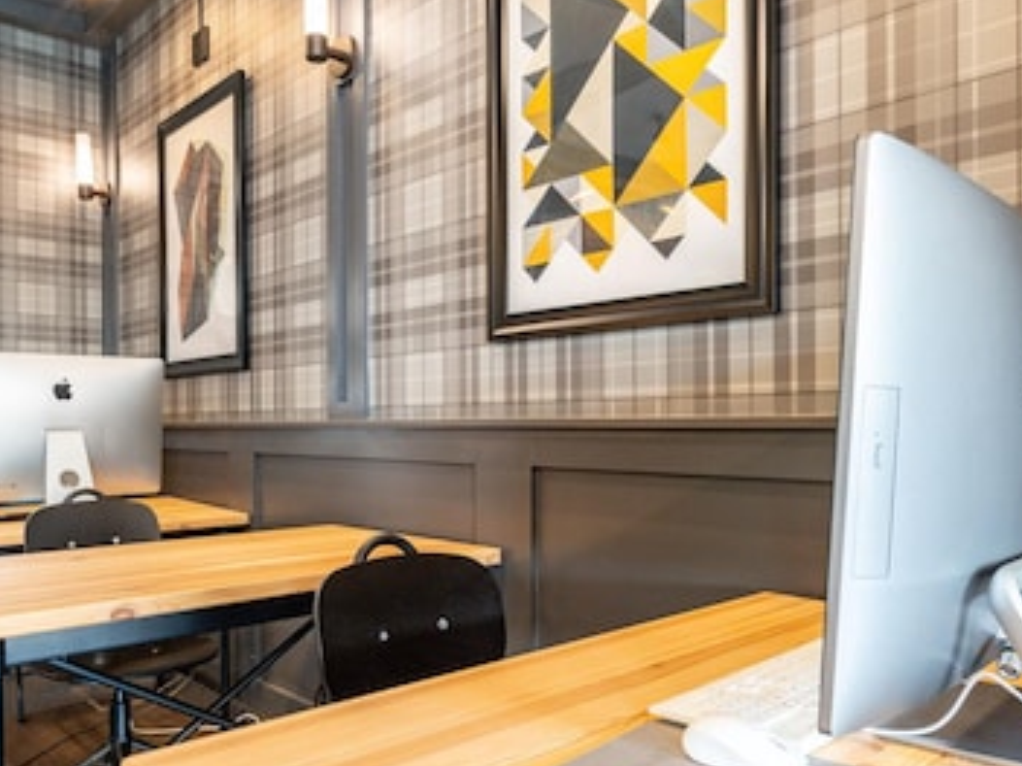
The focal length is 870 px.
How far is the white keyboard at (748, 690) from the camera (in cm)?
93.7
